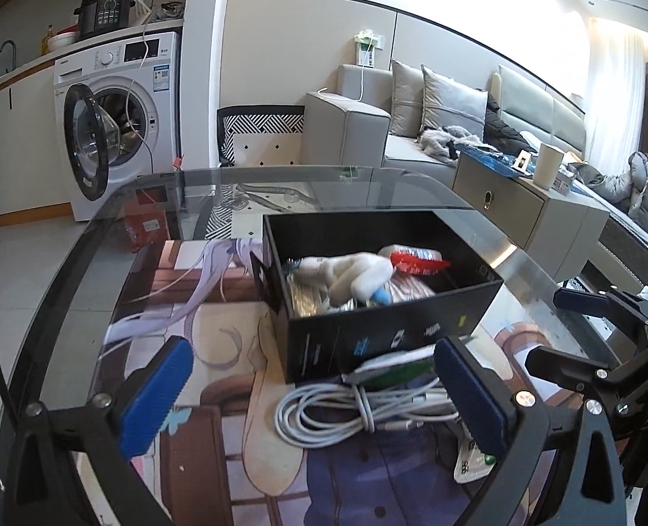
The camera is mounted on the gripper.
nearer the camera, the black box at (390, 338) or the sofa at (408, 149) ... black box
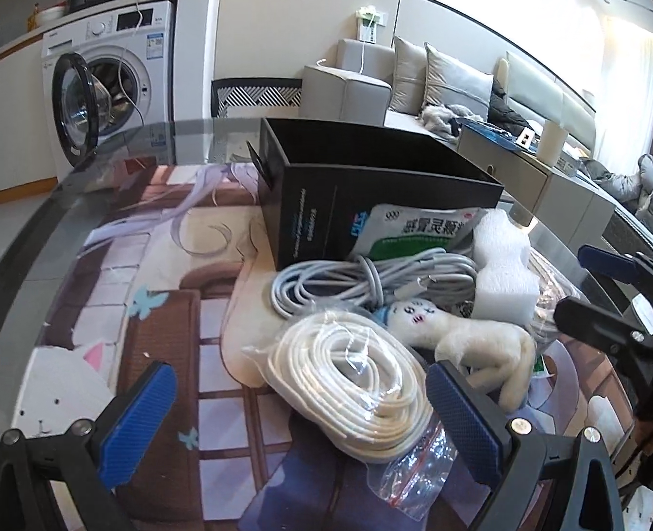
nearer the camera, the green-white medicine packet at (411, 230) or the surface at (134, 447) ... surface at (134, 447)
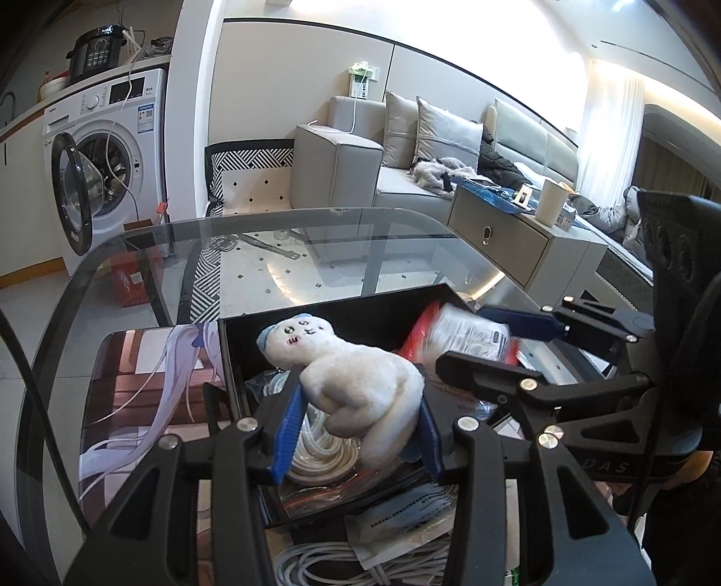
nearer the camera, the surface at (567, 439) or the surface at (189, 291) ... surface at (567, 439)
